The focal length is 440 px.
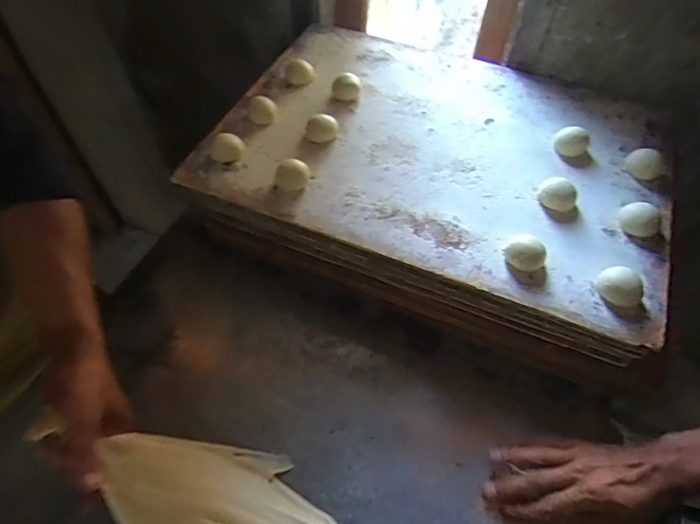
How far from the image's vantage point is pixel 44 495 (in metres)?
0.470

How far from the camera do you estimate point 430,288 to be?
0.530m

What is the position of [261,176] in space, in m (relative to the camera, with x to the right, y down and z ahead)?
(-0.118, -0.115, 0.594)

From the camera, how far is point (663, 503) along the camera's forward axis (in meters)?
0.411

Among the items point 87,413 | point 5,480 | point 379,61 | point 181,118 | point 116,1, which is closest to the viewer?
point 87,413

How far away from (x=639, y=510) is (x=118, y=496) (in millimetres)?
490

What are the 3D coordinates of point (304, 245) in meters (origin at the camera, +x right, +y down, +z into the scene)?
(-0.058, -0.022, 0.573)

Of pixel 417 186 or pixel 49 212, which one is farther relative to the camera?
pixel 417 186

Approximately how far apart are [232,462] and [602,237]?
0.498 metres

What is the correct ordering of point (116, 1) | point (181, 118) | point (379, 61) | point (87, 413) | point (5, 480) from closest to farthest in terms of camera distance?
point (87, 413)
point (5, 480)
point (379, 61)
point (116, 1)
point (181, 118)

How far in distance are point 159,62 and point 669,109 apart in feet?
3.591

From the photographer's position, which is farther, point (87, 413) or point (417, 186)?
point (417, 186)

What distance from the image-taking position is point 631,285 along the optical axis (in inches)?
18.68

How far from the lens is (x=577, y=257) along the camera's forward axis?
51.6 centimetres

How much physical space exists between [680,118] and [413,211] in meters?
0.523

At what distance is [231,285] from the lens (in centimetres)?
61.0

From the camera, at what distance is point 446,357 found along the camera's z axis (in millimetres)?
543

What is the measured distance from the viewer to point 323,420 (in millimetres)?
505

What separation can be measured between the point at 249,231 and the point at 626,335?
18.16 inches

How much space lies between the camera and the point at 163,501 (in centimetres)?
42.6

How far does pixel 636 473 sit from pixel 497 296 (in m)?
0.208

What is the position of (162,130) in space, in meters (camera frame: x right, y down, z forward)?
(-0.540, -0.380, 1.284)

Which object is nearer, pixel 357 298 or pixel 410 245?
pixel 410 245
